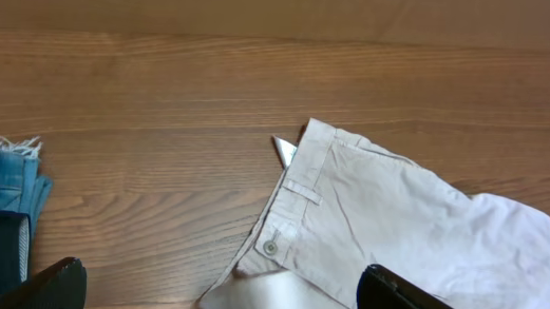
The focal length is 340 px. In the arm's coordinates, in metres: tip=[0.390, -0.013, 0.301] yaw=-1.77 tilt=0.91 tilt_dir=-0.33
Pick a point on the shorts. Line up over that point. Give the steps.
Shorts: at (382, 218)
Where the gripper would land: (175, 308)
Error right in the picture ≈ 0.266 m
Error up in the picture ≈ 0.113 m
Picture right, in the arm's axes = (cos(yaw), sin(yaw)) = (cos(-1.77), sin(-1.77)) = (-0.198, -0.980)
Picture up, in the arm's axes = (-sin(yaw), cos(yaw)) = (0.980, -0.198)
Move = error right × picture right + error up × picture up = 0.266 × (-0.198, -0.980) + 0.113 × (0.980, -0.198) = (0.058, -0.283) m
New position = tip + move = (0.390, -0.013) + (0.058, -0.283) = (0.448, -0.296) m
Length of the move = √(0.058² + (-0.283)²) = 0.289 m
Lined up before moving (within 0.02 m)? 0.289 ≥ 0.02, so no
